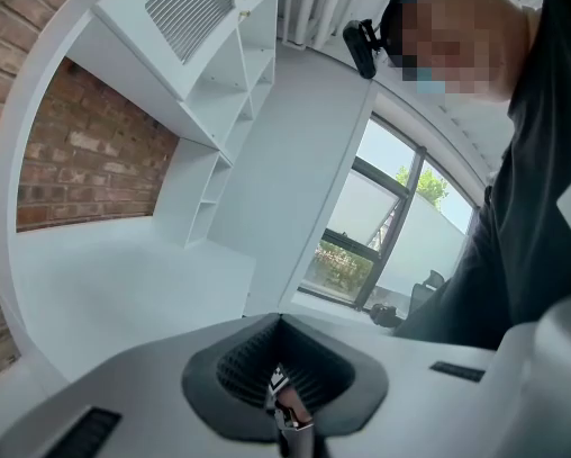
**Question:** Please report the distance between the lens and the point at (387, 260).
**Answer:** 71.9 inches

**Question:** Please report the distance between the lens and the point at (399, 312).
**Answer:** 78.7 inches

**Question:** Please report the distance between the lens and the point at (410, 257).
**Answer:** 74.7 inches

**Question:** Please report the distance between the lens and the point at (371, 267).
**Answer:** 75.4 inches

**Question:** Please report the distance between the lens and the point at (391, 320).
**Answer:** 63.3 inches

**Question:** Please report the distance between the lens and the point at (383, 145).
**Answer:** 66.7 inches

